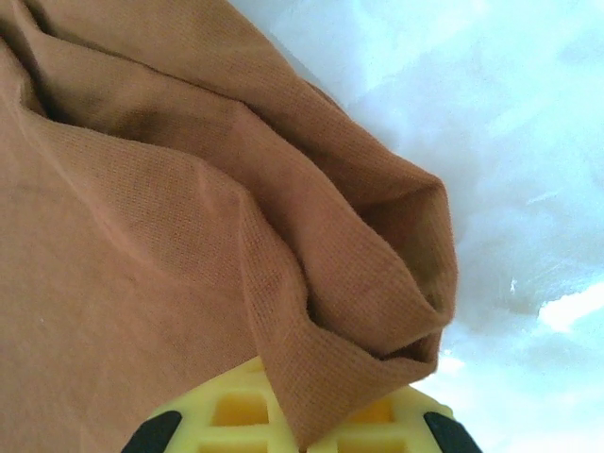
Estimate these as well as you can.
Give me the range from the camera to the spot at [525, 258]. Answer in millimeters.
~99 millimeters
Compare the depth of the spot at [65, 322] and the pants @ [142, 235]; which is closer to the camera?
The pants @ [142, 235]
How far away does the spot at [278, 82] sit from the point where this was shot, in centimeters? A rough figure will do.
~10 centimeters
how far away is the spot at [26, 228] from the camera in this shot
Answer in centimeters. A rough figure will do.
~15 centimeters
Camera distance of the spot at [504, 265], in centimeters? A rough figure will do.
~10 centimeters
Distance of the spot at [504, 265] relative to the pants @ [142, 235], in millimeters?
~106 millimeters
